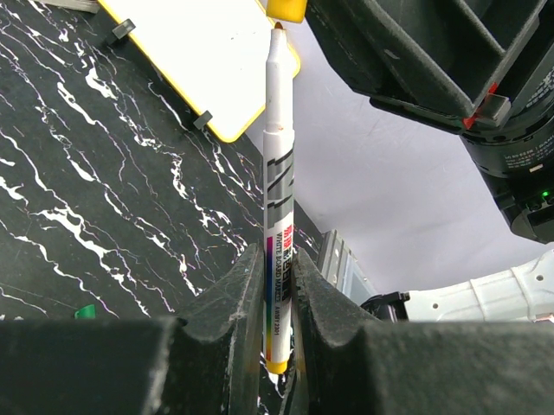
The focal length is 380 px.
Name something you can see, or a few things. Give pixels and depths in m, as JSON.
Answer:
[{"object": "white marker pen", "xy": [279, 156], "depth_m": 0.117}]

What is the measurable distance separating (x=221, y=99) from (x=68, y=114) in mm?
221

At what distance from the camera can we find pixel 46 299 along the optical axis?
11.15 inches

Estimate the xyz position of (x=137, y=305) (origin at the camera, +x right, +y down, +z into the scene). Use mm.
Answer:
(-128, 90, 343)

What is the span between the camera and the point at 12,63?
353 millimetres

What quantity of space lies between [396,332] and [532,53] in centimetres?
14.9

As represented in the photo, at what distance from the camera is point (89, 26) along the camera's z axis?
0.465 metres

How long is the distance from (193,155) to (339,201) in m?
0.341

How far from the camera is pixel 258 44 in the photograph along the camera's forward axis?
587 millimetres

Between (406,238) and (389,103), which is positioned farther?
(406,238)

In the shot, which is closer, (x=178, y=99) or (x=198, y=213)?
(x=198, y=213)

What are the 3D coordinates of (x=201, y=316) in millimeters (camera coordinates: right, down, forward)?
(-16, 23, 80)

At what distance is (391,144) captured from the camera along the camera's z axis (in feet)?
2.211

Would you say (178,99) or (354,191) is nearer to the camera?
(178,99)

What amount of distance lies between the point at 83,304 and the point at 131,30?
347mm

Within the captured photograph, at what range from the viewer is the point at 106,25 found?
0.492 m

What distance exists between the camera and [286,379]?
1.502 feet

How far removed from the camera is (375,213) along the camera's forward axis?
0.748 metres
